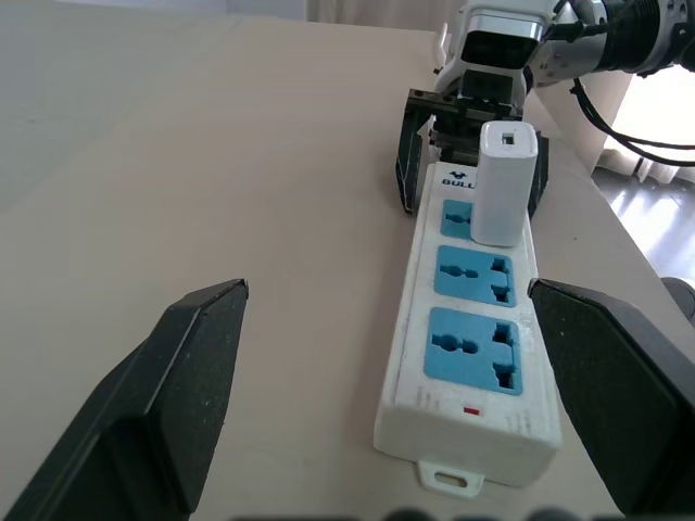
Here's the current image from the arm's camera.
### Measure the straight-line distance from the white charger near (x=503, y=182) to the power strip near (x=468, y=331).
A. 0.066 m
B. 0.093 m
A

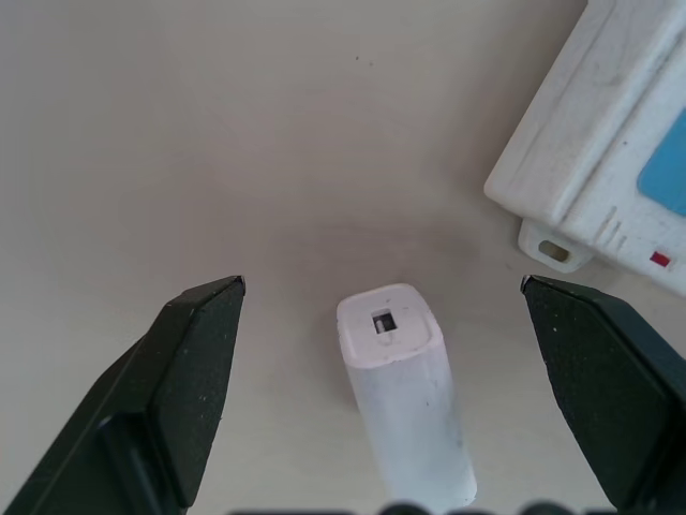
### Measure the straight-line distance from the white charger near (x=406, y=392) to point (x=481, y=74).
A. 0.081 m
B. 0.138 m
A

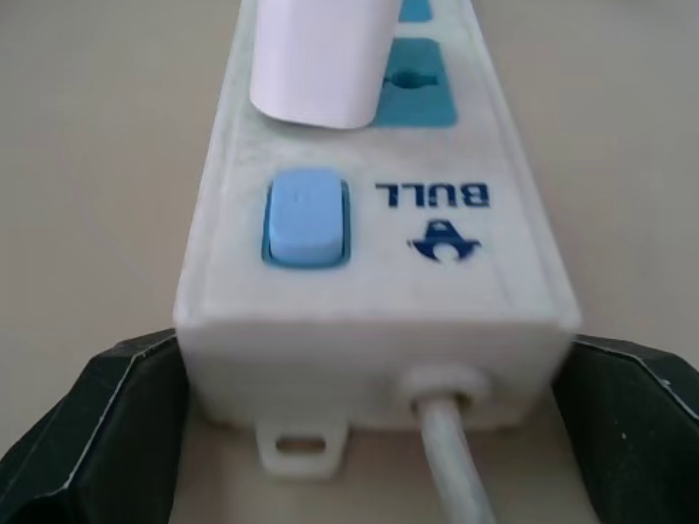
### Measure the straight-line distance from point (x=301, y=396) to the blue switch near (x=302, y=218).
0.027 m

